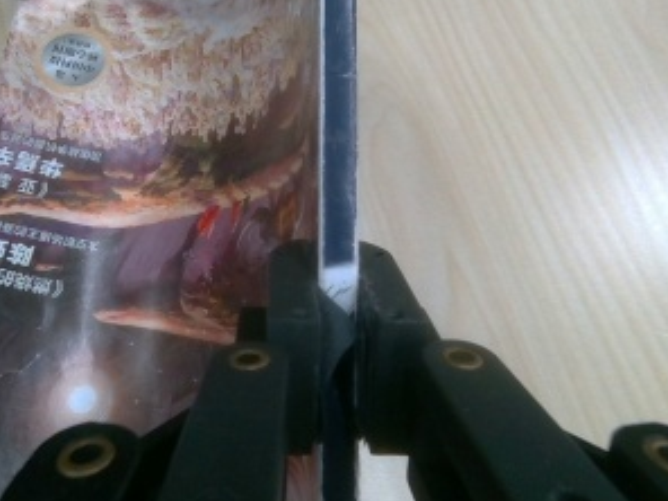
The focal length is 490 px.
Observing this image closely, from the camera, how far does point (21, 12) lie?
0.18m

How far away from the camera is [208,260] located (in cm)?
16.0

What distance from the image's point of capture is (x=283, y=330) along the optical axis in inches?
2.92

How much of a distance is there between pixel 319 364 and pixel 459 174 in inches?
6.49

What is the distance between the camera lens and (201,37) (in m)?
0.19

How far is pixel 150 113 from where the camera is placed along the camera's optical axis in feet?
0.59

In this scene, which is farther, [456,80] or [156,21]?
[456,80]

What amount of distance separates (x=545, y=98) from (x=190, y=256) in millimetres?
189

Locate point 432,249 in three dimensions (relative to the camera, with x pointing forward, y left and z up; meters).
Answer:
(0.210, -0.040, 0.001)

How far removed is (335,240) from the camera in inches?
3.39

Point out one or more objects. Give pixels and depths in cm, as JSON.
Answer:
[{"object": "magazine", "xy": [143, 201], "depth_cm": 17.1}]

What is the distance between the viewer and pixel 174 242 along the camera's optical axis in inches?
6.52

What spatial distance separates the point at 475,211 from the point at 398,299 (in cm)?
14.9

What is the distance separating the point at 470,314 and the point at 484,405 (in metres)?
0.15

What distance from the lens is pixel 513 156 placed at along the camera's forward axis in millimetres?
234

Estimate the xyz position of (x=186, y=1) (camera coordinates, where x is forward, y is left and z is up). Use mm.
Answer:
(196, 61, 103)

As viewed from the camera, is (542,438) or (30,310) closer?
(542,438)

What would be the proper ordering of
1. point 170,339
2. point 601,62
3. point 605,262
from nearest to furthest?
point 170,339 < point 605,262 < point 601,62
